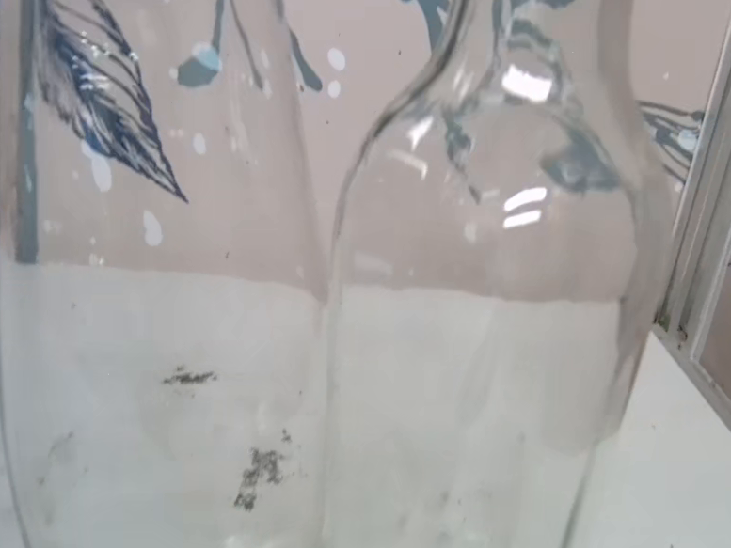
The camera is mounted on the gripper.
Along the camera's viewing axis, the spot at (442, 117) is 11cm out.
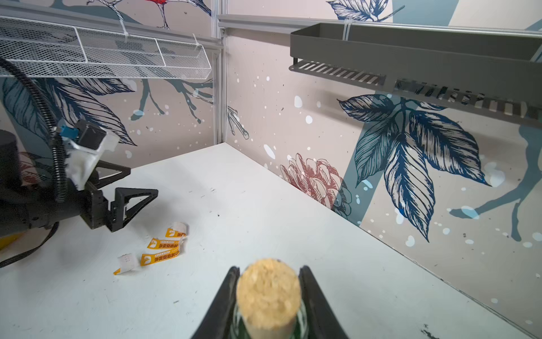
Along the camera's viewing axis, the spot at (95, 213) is 29cm out.
